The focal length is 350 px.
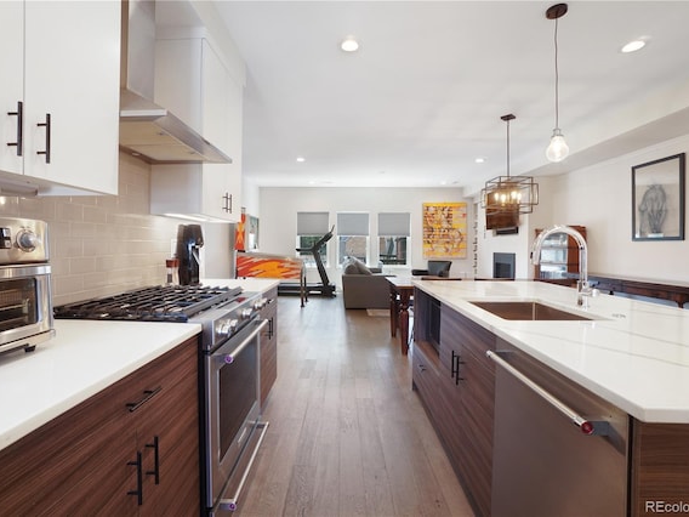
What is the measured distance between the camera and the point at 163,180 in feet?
6.92

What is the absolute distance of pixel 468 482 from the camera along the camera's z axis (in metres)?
1.56

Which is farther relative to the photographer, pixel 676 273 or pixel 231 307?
pixel 676 273

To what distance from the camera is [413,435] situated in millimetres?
2199

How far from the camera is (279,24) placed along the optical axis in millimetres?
2355

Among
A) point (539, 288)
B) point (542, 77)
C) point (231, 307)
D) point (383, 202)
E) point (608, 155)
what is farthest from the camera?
point (383, 202)

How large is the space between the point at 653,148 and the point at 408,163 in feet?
10.8

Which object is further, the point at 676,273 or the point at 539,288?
the point at 676,273

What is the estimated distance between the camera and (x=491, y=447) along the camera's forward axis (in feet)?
4.30

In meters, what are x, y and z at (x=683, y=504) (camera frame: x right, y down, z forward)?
(0.64, 0.47, 0.68)

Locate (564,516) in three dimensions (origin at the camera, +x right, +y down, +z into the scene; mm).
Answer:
(547, 642, 887)

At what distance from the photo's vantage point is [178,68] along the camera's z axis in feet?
6.64

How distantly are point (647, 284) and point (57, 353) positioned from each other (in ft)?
16.7

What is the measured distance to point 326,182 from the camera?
8351mm

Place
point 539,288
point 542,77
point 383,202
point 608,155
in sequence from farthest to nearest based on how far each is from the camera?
point 383,202
point 608,155
point 542,77
point 539,288

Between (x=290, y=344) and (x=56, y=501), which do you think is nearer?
(x=56, y=501)

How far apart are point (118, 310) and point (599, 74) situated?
13.0ft

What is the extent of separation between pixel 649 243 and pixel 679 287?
3.65ft

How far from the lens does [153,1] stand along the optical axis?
184 centimetres

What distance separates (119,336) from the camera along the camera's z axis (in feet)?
3.52

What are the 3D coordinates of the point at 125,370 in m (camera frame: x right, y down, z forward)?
(-0.52, 0.27, 0.81)

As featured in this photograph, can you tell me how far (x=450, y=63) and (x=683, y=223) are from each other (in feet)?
10.8

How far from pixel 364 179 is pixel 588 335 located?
23.0 ft
